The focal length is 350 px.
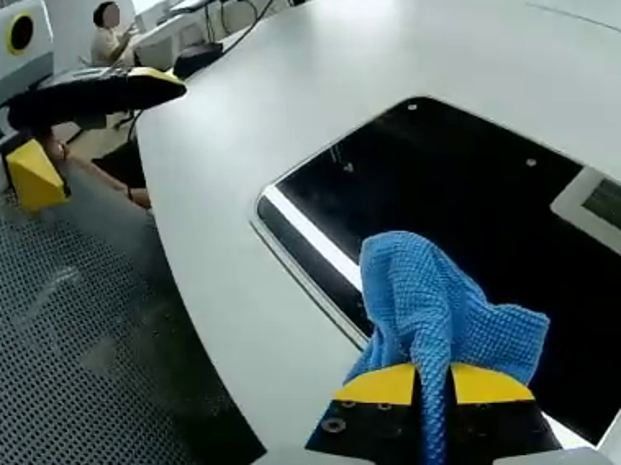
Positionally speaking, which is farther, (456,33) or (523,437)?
(456,33)

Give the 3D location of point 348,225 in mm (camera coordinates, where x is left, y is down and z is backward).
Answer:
(-20, -4, -187)

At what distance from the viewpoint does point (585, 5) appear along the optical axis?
0.34 metres

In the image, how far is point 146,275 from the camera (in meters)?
0.24

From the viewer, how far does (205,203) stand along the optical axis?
0.839ft

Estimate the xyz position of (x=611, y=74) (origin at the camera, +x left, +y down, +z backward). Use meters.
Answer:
(-0.273, -0.153, -0.207)

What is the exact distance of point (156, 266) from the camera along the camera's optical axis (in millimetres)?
254

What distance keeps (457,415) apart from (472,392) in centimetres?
1.1

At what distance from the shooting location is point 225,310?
18.6 cm

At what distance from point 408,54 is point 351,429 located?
1.151 ft

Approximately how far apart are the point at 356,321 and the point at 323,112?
0.642 feet

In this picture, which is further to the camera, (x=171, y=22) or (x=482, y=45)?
(x=171, y=22)

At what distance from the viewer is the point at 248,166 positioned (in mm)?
266

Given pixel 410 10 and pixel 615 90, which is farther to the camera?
pixel 410 10

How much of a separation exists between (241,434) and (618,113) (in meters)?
0.33

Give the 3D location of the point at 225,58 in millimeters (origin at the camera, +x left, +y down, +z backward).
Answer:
(161, -283, -521)

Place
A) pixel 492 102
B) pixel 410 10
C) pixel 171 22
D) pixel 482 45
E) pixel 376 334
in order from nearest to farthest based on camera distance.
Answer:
1. pixel 376 334
2. pixel 492 102
3. pixel 482 45
4. pixel 410 10
5. pixel 171 22

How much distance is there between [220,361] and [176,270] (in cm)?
8.0

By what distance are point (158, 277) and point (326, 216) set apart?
14.4 cm

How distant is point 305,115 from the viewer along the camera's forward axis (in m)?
0.29

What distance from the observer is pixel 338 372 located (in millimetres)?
141

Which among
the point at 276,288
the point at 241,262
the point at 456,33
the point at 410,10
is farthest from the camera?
the point at 410,10

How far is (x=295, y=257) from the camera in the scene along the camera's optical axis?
18.5 cm
